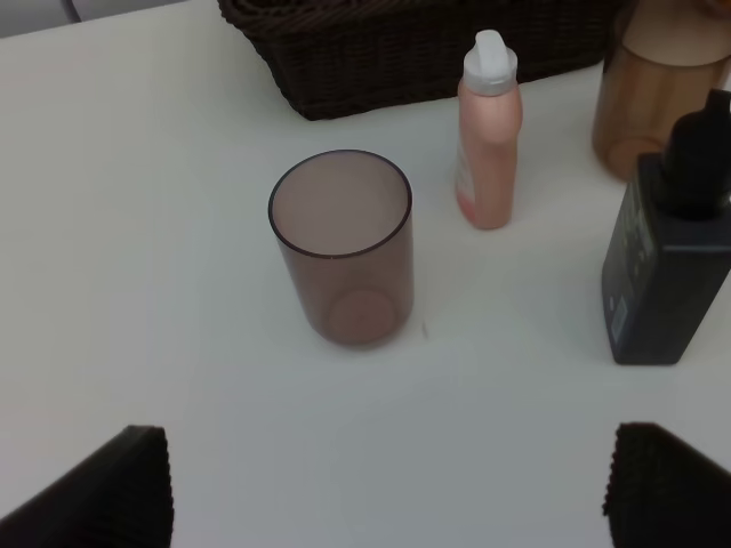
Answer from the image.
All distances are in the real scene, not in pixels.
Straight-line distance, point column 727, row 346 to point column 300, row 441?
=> 0.247 metres or so.
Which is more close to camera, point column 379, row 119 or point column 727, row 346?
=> Looks like point column 727, row 346.
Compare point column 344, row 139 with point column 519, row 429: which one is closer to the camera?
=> Point column 519, row 429 is in front.
